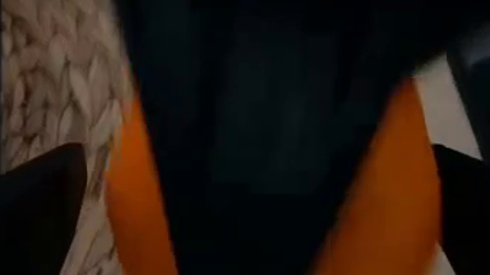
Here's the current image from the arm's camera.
How far off is the orange at pixel column 389, row 243 from the hand's fingertips?
Answer: Approximately 41 mm
